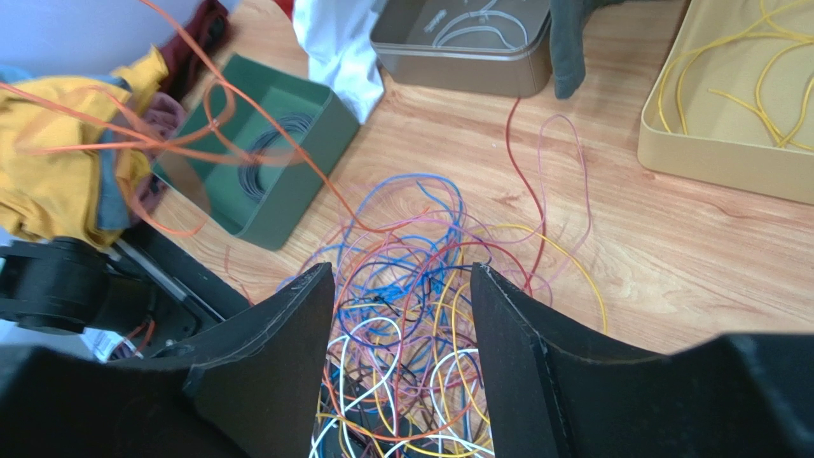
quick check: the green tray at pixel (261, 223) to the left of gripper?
Yes.
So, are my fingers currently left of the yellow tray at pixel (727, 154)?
Yes.
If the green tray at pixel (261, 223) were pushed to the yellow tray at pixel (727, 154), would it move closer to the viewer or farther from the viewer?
Closer.
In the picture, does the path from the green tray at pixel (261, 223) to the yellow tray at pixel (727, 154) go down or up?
Up.
